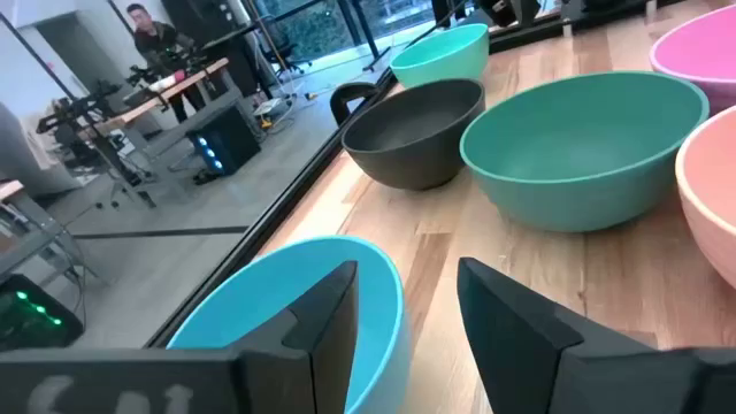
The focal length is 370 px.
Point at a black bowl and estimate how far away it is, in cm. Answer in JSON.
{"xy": [418, 116], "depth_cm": 43.8}
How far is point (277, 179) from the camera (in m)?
2.904
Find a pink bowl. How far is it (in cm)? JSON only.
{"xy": [691, 55], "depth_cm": 31.1}
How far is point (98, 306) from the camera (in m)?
2.398
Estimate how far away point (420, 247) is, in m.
0.319
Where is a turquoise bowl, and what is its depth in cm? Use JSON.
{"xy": [449, 56], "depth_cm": 50.6}
